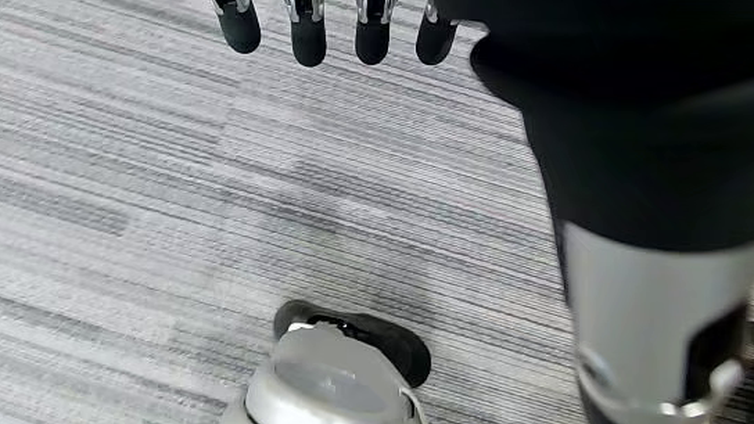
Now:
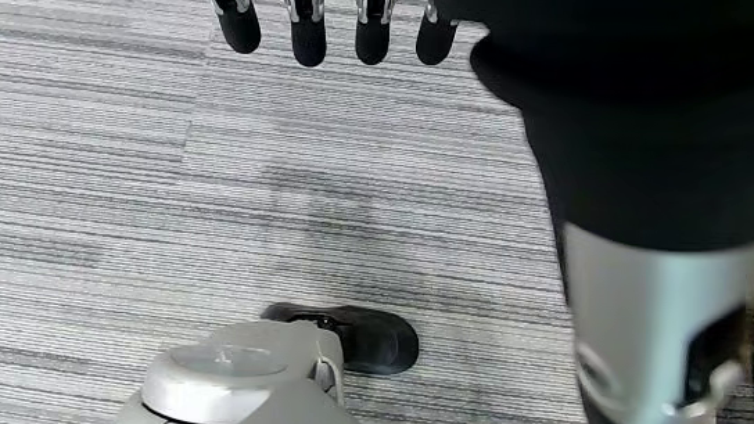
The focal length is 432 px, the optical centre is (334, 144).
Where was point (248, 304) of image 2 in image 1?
[267, 296]
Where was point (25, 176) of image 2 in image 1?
[60, 133]
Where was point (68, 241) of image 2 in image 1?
[95, 205]
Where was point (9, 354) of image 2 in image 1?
[18, 309]
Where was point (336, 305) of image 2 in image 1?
[353, 311]
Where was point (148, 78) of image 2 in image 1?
[196, 55]
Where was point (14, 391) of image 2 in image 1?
[20, 348]
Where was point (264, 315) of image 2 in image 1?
[282, 309]
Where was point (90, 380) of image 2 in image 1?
[101, 348]
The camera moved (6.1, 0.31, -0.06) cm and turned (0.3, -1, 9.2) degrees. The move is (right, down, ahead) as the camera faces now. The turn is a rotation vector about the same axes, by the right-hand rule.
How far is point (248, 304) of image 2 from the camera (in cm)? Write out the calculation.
Same point in image 1: (267, 296)
Lens distortion: small
Without the rotation = (267, 296) rotated by (-0.3, 1, -9.2) degrees = (300, 306)
Parallax in x = 300 - 248 = 52 px
Pixels from centre = 300 - 334 = -34 px
Depth = (focal length * move right - pixels from centre * move ahead) / parallax = (432 * 6.1 - (-34) * (-0.06)) / 52 = (2635.2 - 2.04) / 52 = 2633.16 / 52 = 50.6 cm
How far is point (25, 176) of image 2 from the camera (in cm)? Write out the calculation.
Same point in image 1: (60, 133)
Lens distortion: small
Without the rotation = (60, 133) rotated by (-0.3, 1, -9.2) degrees = (72, 178)
Parallax in x = 72 - 25 = 47 px
Pixels from centre = 72 - 334 = -262 px
Depth = (focal length * move right - pixels from centre * move ahead) / parallax = (432 * 6.1 - (-262) * (-0.06)) / 47 = (2635.2 - 15.72) / 47 = 2619.48 / 47 = 55.7 cm
